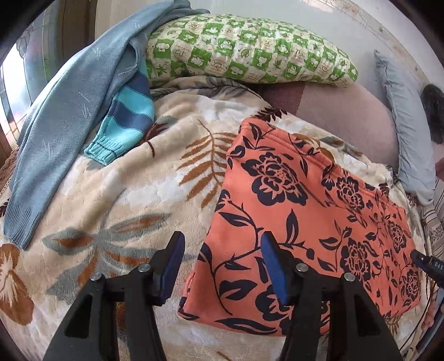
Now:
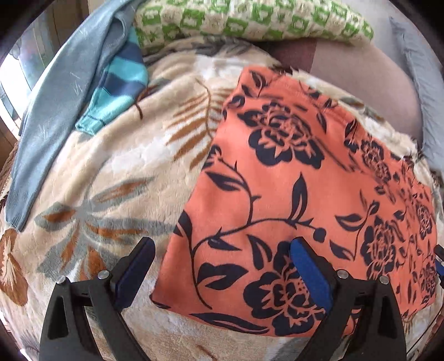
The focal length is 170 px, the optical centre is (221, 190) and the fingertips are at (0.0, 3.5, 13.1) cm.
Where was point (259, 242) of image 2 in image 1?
[263, 262]
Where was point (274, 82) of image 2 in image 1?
[268, 134]
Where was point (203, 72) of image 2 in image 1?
[204, 114]
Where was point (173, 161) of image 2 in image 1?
[187, 200]
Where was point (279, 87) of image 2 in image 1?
[271, 139]
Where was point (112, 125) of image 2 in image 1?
[125, 159]
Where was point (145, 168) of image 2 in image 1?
[162, 205]
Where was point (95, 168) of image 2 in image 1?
[111, 200]
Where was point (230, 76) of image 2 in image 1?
[228, 119]
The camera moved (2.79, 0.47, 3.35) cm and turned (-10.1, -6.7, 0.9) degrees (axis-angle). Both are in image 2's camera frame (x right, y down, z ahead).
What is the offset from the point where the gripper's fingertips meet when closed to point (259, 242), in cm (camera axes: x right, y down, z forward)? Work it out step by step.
Match in image 1: (263, 262)
Lens distortion: too large to triangulate
Depth ≈ 10.0 cm
Right of the camera ≈ 2.3 cm
Down from the camera ≈ 3.2 cm
Offset = (right, down, depth) − fingertips = (2.3, 3.2, 10.0) − (0.0, 3.5, 13.1) = (2.3, -0.3, -3.1) cm
Between the fingers? maybe
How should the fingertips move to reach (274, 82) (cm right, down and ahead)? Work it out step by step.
Match in image 1: (268, 134)
Lens distortion: too large to triangulate
Depth ≈ 15.3 cm
Right of the camera ≈ 5.9 cm
Down from the camera ≈ -12.0 cm
Offset = (right, down, depth) − fingertips = (5.9, -12.0, 15.3) − (0.0, 3.5, 13.1) = (5.9, -15.5, 2.2) cm
Between the fingers? no
